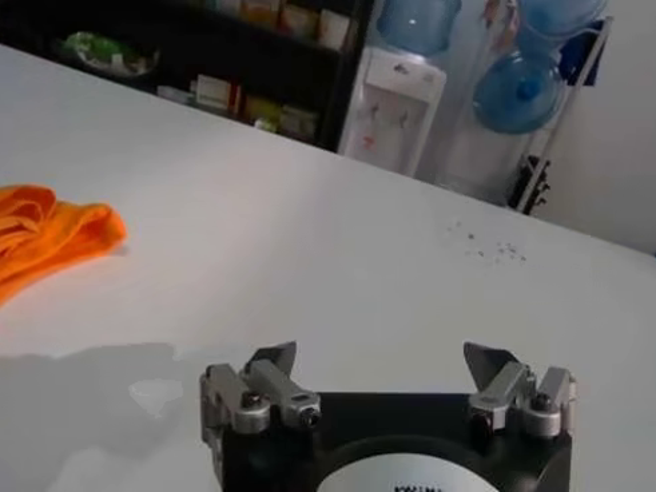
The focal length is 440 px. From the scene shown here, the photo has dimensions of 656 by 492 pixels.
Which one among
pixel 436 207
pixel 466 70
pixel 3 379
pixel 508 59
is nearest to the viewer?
pixel 3 379

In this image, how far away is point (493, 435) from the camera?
0.137 meters

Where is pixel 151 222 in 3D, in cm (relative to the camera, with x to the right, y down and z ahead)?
(-15.9, -2.1, 41.4)

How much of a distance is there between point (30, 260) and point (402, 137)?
4.565 ft

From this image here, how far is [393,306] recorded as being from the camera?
1.286 feet

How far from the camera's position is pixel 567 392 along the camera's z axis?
0.157 meters

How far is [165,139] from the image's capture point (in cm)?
58.3

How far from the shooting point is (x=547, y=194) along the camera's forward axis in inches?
74.29

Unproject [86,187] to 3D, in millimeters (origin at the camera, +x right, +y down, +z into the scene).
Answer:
(-229, -55, 437)

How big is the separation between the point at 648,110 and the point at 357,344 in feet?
6.263

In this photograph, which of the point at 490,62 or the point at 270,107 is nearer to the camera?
the point at 490,62

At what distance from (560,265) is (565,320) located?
13.4 centimetres

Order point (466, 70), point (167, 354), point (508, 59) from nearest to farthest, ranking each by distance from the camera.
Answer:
point (167, 354) → point (508, 59) → point (466, 70)

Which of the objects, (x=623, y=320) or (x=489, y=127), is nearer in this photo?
(x=623, y=320)

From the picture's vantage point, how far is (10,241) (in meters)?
0.315

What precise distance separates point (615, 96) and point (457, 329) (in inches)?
69.28

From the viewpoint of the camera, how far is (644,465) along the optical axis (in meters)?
0.297

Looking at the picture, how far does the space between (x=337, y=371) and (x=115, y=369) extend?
139 mm

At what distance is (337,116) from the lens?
5.981ft

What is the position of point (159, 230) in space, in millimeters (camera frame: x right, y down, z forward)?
(-150, -14, 407)

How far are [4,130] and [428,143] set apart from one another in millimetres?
1627

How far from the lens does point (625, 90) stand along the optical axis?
163.9cm

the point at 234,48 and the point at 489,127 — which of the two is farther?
the point at 234,48
